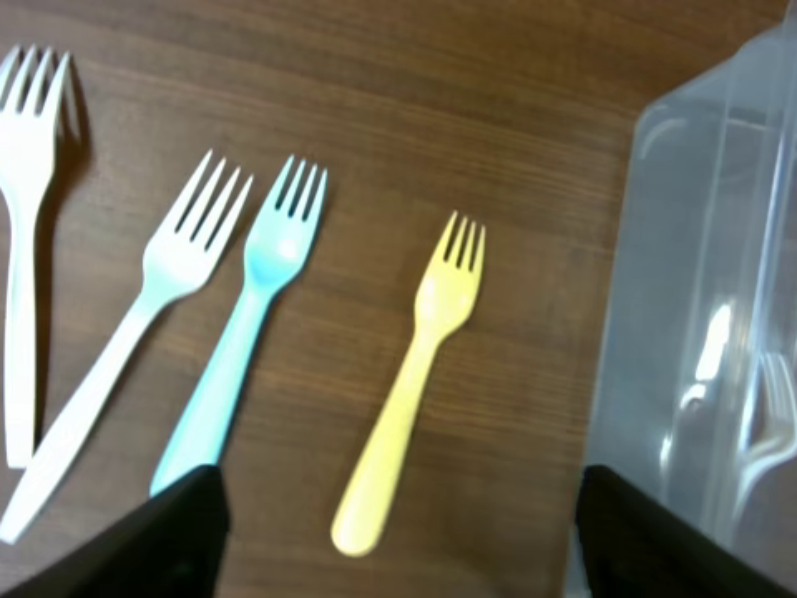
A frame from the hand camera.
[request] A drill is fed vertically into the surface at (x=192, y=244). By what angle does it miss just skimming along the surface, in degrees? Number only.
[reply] 85
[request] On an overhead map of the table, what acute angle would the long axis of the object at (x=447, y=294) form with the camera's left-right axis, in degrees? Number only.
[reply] 68
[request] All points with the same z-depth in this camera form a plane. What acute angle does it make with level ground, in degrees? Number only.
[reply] 10
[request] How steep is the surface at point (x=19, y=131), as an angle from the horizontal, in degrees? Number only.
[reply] 3
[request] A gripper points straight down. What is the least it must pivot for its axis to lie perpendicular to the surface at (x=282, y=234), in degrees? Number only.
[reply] 5
